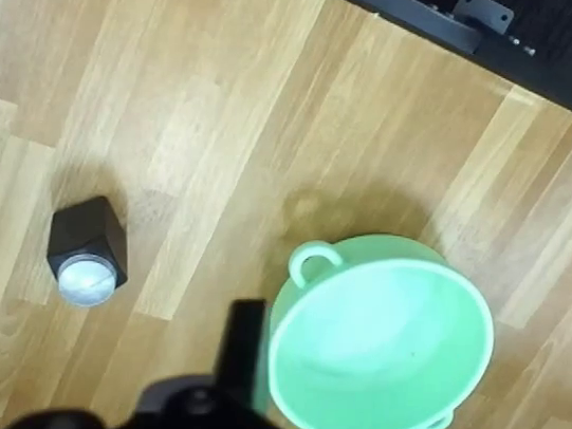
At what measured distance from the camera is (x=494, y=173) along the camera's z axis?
1.720 ft

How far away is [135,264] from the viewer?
0.522 metres

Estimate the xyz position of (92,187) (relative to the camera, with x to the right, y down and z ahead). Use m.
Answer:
(-0.119, -0.017, 0.492)

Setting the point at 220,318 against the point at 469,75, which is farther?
the point at 220,318

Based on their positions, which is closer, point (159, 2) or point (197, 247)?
point (159, 2)

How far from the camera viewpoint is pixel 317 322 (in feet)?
1.818

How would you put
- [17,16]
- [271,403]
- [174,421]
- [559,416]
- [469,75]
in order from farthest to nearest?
[559,416] → [271,403] → [469,75] → [17,16] → [174,421]

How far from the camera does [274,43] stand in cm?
46.1

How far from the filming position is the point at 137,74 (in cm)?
46.0

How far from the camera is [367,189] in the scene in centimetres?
51.8

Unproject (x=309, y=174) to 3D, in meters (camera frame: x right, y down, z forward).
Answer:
(0.016, -0.026, 0.507)

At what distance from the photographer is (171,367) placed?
568 mm

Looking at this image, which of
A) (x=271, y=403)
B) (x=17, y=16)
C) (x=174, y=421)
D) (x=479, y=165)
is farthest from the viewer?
(x=271, y=403)

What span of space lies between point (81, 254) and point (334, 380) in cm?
22.6

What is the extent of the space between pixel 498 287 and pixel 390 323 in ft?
0.282

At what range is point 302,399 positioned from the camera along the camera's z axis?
1.757 ft

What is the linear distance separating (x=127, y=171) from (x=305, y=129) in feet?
0.372

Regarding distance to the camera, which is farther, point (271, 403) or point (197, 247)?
point (271, 403)

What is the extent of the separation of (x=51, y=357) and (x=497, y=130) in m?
0.343

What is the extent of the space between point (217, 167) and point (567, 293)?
28.9 centimetres

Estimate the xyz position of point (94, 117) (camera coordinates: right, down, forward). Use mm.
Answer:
(-112, -57, 469)

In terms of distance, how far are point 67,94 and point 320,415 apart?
0.892 ft

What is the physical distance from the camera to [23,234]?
500mm
